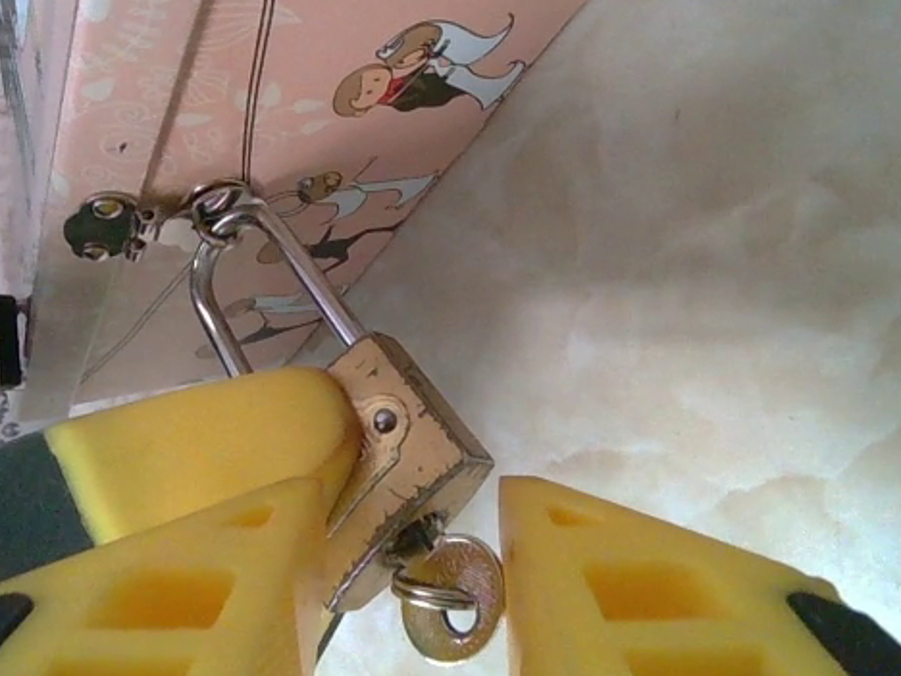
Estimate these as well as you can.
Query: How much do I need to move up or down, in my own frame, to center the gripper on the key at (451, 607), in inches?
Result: down by 0.5
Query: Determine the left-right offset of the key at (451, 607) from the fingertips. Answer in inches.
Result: right by 0.2
